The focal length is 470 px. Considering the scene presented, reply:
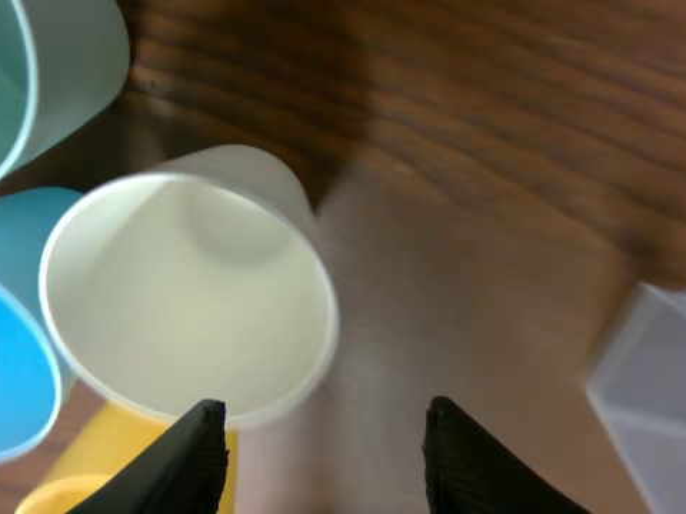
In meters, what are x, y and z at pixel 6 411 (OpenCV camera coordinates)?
(-0.113, 0.052, 0.148)

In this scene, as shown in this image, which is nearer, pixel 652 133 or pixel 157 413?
pixel 157 413

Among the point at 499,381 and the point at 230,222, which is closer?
the point at 230,222

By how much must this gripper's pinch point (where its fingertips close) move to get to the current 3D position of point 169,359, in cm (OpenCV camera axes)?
(-4.5, -0.4, 3.9)

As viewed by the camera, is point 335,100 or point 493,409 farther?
point 493,409

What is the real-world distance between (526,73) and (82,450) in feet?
0.716

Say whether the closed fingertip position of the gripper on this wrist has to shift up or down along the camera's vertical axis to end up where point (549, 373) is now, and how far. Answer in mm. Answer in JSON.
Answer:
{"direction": "down", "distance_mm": 24}

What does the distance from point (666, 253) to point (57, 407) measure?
24.5 cm

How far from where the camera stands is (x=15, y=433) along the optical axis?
0.463 ft

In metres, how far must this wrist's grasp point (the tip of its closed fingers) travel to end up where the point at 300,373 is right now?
0.034

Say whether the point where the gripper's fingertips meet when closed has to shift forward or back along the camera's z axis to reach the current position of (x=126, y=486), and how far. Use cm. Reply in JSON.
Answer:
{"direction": "back", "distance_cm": 2.8}

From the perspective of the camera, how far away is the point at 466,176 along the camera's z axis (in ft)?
0.640

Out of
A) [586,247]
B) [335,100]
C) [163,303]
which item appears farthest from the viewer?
[586,247]

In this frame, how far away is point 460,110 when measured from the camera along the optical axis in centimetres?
18.4

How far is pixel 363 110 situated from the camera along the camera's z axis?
183mm

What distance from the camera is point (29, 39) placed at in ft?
0.310

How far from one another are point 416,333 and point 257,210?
3.79 inches

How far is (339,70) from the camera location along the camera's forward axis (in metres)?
0.176

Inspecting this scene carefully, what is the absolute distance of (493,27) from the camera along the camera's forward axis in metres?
0.173

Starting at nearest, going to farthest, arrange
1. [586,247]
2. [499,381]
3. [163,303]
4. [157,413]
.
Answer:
1. [157,413]
2. [163,303]
3. [586,247]
4. [499,381]

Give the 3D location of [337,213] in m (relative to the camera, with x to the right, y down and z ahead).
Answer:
(-0.003, -0.019, 0.200)

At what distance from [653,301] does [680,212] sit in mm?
44

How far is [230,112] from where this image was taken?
0.592 feet

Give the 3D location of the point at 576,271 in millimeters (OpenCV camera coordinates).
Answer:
(105, 7, 215)

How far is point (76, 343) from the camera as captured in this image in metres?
0.118

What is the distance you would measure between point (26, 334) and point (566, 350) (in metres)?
0.238

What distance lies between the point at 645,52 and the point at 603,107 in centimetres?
2.3
